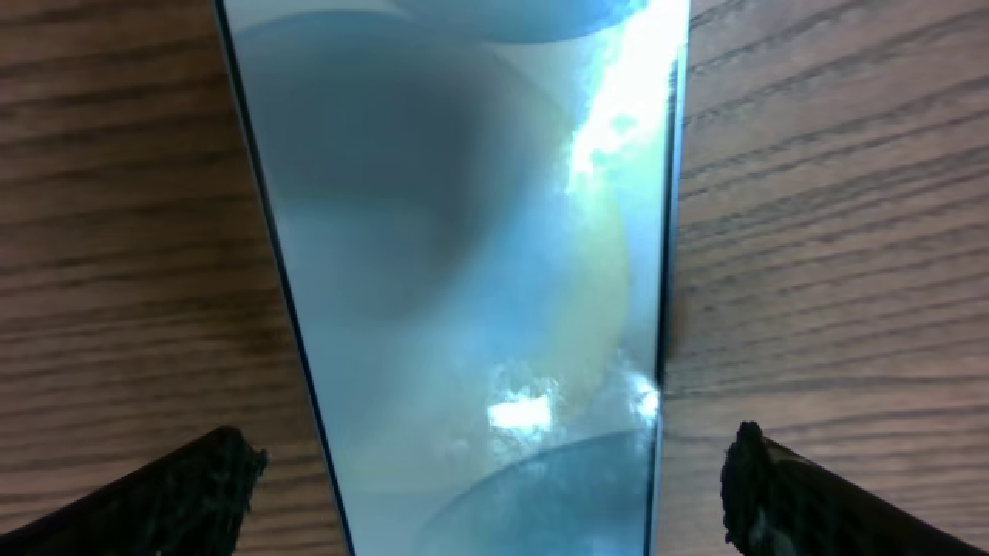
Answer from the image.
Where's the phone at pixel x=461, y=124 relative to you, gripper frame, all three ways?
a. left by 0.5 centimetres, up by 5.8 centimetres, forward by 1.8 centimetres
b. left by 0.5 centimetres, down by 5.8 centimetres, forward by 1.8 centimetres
a
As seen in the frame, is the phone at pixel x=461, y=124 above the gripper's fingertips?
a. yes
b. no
a
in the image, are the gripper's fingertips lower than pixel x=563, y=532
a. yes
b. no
b
